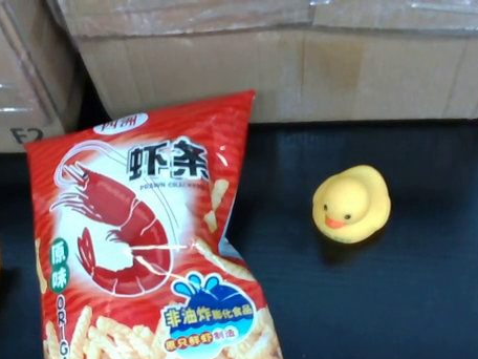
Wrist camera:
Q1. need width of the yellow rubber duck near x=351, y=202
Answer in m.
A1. 0.049 metres or so.

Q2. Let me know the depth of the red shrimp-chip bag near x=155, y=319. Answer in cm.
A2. I'd say 35.5 centimetres.

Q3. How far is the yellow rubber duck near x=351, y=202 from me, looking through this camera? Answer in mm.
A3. Its depth is about 394 millimetres.

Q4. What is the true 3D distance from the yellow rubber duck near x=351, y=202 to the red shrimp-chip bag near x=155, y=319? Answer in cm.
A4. About 14.5 centimetres, straight-line.

